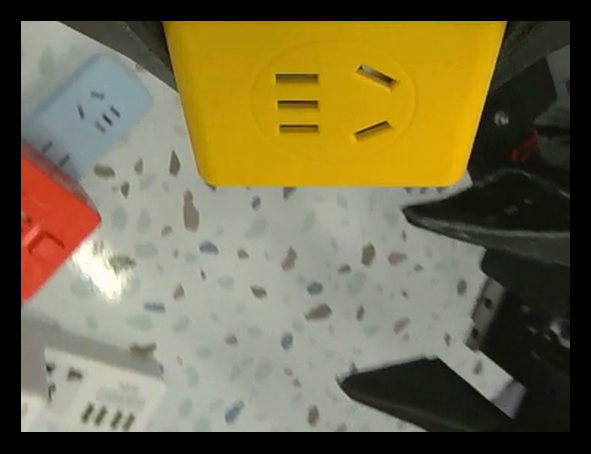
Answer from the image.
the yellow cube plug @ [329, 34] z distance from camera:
3.7 inches
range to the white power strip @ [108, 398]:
16.4 inches
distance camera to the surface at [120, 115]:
14.0 inches
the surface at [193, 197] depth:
16.8 inches
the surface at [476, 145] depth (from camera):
21.0 inches
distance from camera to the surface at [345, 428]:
23.1 inches
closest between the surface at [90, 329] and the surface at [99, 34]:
the surface at [99, 34]
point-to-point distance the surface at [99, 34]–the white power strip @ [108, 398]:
14.4 inches
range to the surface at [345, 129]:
4.3 inches
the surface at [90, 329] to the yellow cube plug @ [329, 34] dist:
14.9 inches
